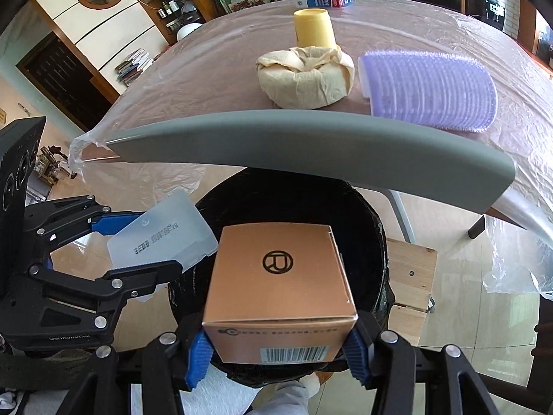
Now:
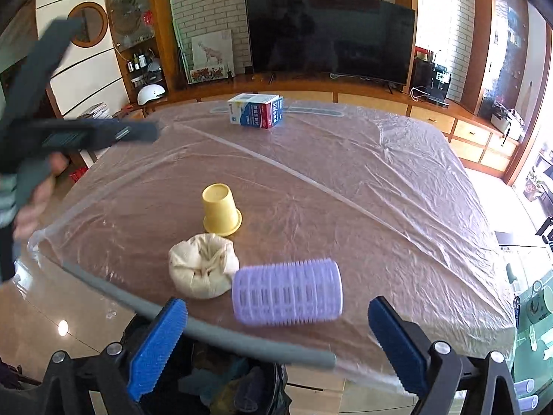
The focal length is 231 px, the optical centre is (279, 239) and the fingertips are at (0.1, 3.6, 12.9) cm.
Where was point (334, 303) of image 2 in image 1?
[490, 107]
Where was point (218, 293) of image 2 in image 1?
[333, 96]
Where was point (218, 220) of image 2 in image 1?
[317, 34]
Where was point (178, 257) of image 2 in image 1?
[270, 59]
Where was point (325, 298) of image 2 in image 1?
[481, 97]
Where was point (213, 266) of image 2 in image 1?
[323, 61]
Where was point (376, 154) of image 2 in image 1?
[459, 31]
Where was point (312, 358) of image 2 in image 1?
[494, 157]
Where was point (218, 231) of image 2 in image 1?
[317, 45]
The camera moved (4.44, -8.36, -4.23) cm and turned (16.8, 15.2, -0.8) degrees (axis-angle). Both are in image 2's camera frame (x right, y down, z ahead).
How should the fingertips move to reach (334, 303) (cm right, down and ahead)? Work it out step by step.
Match in image 1: (490, 107)
Lens distortion: too large to triangulate
Estimated depth ≈ 14.1 cm
Right of the camera ≈ 3.5 cm
Down from the camera ≈ 4.1 cm
Offset = (right, down, depth) − fingertips = (3.5, 4.1, 14.1) − (0.1, 3.6, 12.9) = (3.4, 0.5, 1.2) cm
If I closed now, would that point be between the fingertips? maybe
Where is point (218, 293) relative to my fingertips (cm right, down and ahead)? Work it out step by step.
Match in image 1: (333, 96)
Lens distortion: too large to triangulate
Estimated depth ≈ 16.9 cm
Right of the camera ≈ -4.6 cm
Down from the camera ≈ 4.1 cm
Offset = (right, down, depth) − fingertips = (-4.6, 4.1, 16.9) − (0.1, 3.6, 12.9) = (-4.7, 0.5, 4.0) cm
If I closed now, would that point be between the fingertips? no
